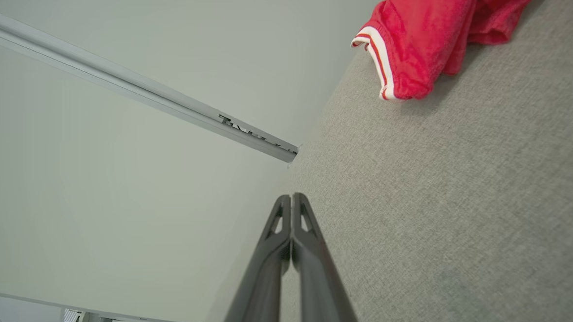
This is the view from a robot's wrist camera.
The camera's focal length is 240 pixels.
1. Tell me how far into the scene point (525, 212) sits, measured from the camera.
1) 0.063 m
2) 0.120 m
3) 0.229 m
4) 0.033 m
2)
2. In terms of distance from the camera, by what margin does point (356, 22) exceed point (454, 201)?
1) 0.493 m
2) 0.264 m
1)
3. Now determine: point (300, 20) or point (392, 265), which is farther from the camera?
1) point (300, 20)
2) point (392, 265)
1)
